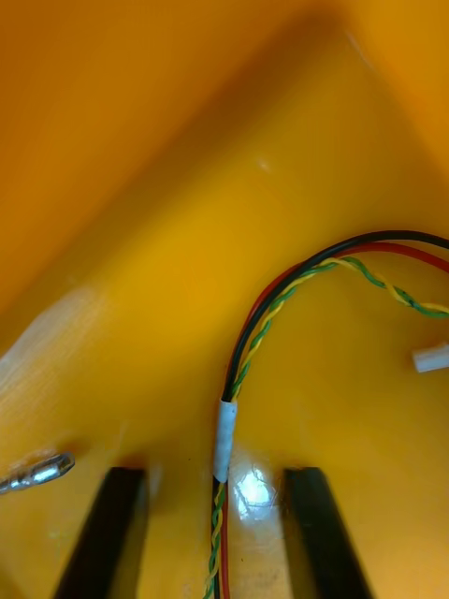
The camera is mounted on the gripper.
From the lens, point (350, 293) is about 9 cm away.
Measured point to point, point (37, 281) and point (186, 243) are 4 cm apart.
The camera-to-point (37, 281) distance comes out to 9 cm.
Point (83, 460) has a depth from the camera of 10 cm.
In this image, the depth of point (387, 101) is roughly 8 cm.
